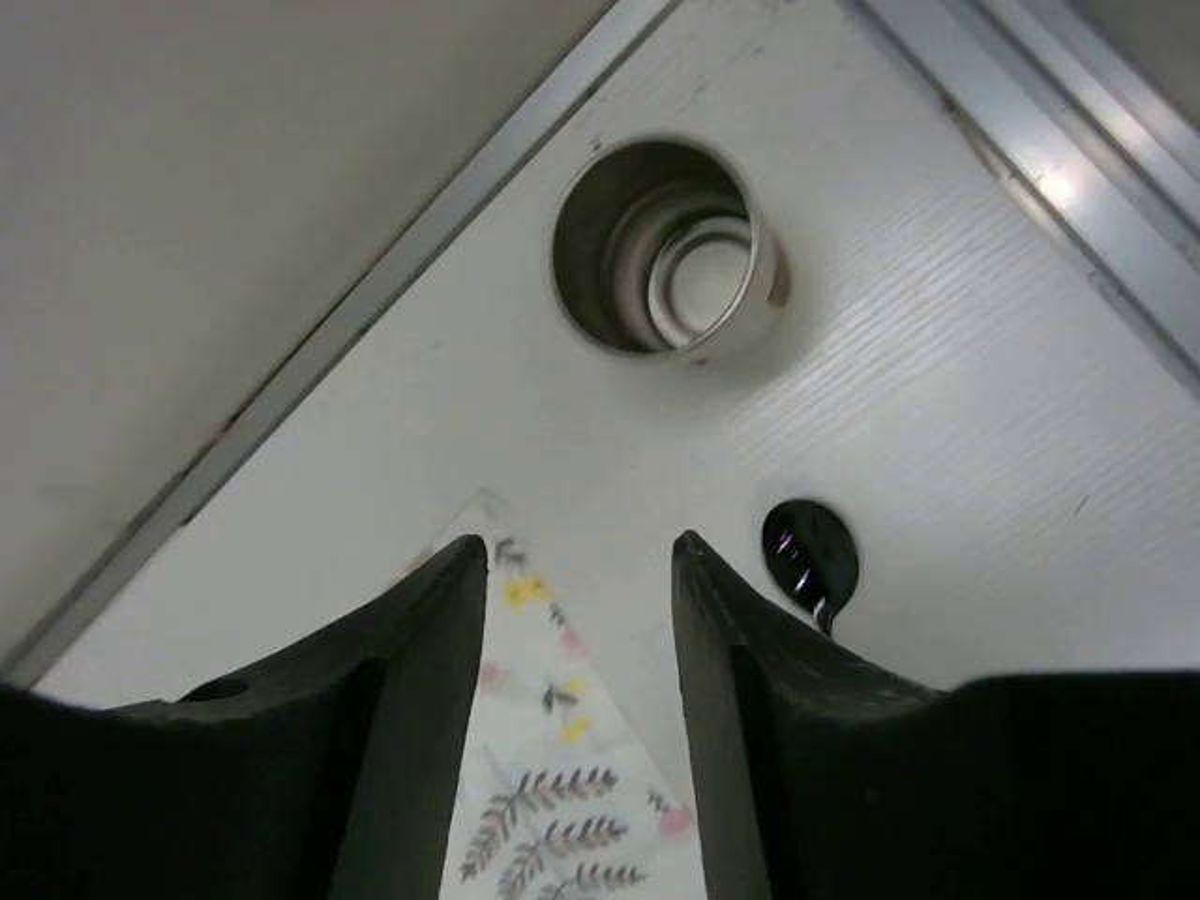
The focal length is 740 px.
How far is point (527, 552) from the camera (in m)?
0.371
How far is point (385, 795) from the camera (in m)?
0.085
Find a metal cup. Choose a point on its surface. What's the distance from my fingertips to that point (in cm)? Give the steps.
Where the fingertips would meet: at (577, 551), depth ~ 14.9 cm
Metal cup: at (664, 261), depth ~ 32.1 cm
Forward = object depth - fingertip depth = 32.1 - 14.9 = 17.2 cm
Right of the fingertips ~ 3.2 cm
Down from the fingertips ~ -10.3 cm
Straight-line distance = sqrt(forward**2 + right**2 + down**2) = sqrt(17.2**2 + 3.2**2 + (-10.3)**2) = 20.3 cm
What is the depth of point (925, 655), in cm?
29.7
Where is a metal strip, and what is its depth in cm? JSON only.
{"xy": [40, 655], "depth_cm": 55.4}
